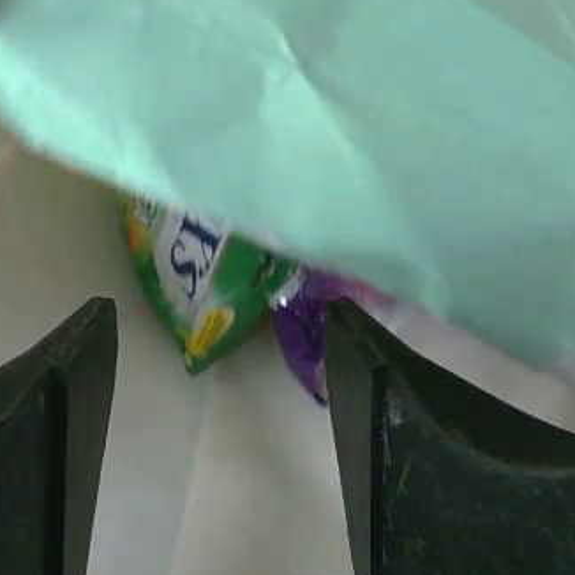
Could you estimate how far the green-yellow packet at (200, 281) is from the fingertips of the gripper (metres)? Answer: 0.057 metres
